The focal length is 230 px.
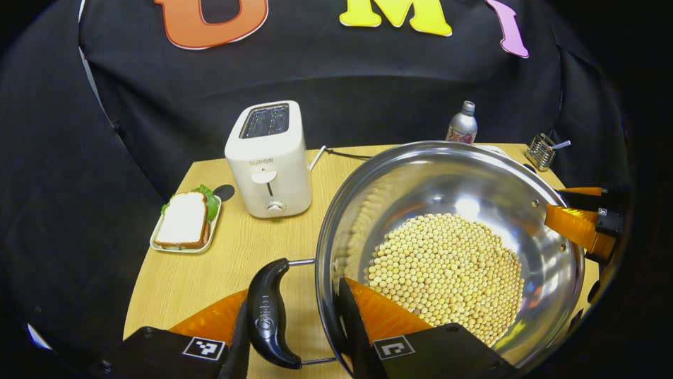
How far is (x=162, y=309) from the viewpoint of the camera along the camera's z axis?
22.2 centimetres

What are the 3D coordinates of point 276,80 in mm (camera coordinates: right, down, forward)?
(-139, -306, 486)

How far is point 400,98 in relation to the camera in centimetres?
58.3

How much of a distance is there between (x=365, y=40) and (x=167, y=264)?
0.708m

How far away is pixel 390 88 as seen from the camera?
56.0 centimetres

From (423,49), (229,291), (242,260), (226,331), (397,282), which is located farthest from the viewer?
(423,49)

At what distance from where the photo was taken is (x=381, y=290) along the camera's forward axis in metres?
0.173

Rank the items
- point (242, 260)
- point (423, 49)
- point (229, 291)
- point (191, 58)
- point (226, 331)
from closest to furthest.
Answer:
1. point (226, 331)
2. point (229, 291)
3. point (242, 260)
4. point (191, 58)
5. point (423, 49)

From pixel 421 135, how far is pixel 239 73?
1.855ft

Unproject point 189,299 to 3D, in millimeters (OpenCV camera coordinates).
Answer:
(-214, 190, 248)

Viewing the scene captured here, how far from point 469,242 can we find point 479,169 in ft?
0.280

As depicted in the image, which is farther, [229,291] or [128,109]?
[128,109]

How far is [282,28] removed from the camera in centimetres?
38.9

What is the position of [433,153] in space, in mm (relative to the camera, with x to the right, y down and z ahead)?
(90, -38, 194)

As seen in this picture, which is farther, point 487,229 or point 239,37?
point 239,37

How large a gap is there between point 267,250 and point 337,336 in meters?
0.259

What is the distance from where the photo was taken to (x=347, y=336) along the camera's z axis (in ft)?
0.296

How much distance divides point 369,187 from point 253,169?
0.185 meters

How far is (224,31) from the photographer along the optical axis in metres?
0.345

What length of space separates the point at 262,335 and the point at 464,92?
0.791m

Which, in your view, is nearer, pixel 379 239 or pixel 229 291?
pixel 379 239

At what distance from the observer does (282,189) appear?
1.085 feet

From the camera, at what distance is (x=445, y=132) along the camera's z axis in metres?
0.675
